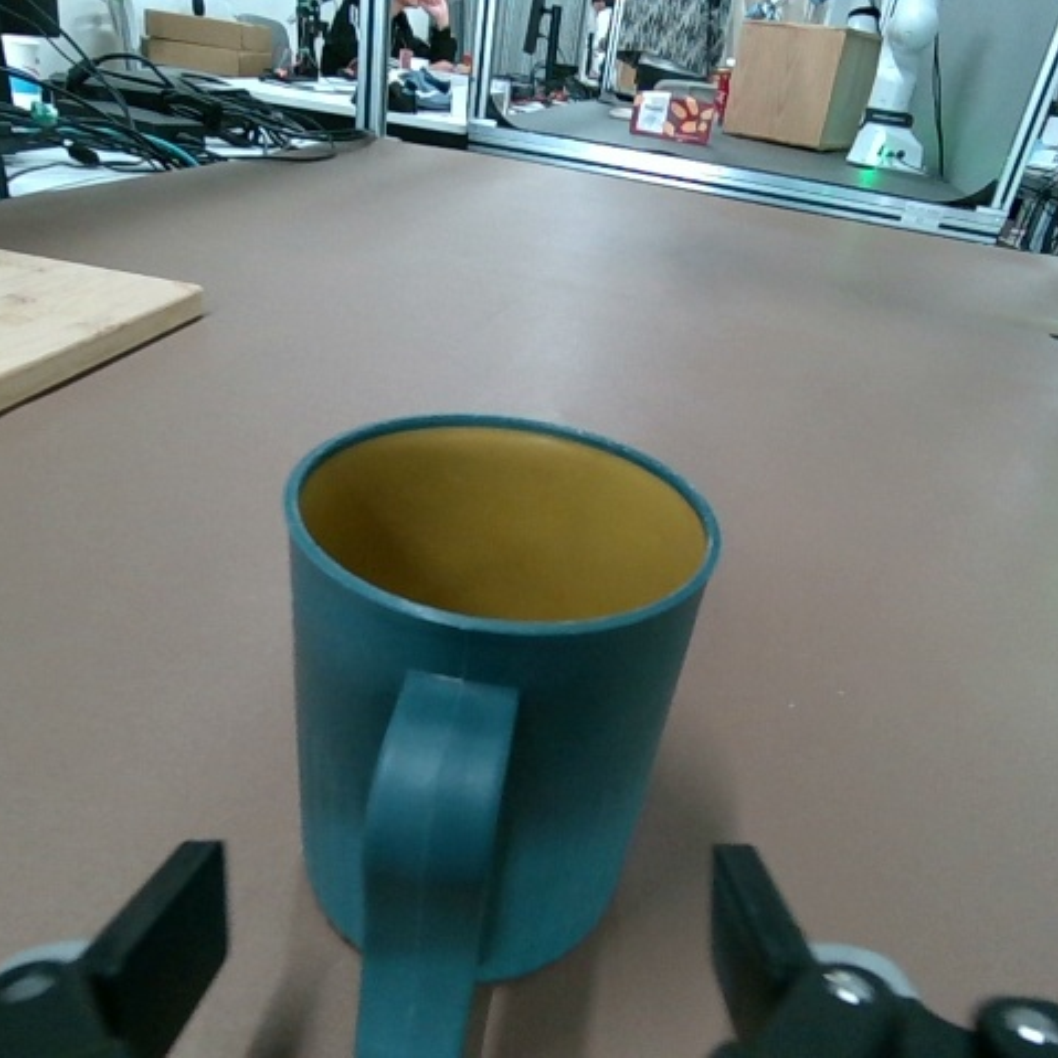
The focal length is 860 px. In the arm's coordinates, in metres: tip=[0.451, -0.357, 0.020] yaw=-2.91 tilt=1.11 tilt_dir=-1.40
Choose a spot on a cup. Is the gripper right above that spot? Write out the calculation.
Cup: at (500, 685)
Going straight down, the gripper lands at: (461, 953)
Gap right in the image ≈ 0.000 m
Gap up in the image ≈ -0.008 m (as if seen from straight overhead; perspective puts the point's pixel above the landing spot)
Image right, in the arm's axes = (cos(yaw), sin(yaw)) = (cos(-2.91), sin(-2.91)) = (-0.973, -0.230)
Image up, in the arm's axes = (-sin(yaw), cos(yaw)) = (0.230, -0.973)
Move = gap right × image right + gap up × image up = 0.000 × (-0.973, -0.230) + (-0.008) × (0.230, -0.973) = (-0.002, 0.008) m
New position = tip + move = (0.451, -0.357) + (-0.002, 0.008) = (0.449, -0.349) m
Length of the move = √((-0.002)² + 0.008²) = 0.008 m
Lined up (within 0.02 m)? 0.008 < 0.02, so yes
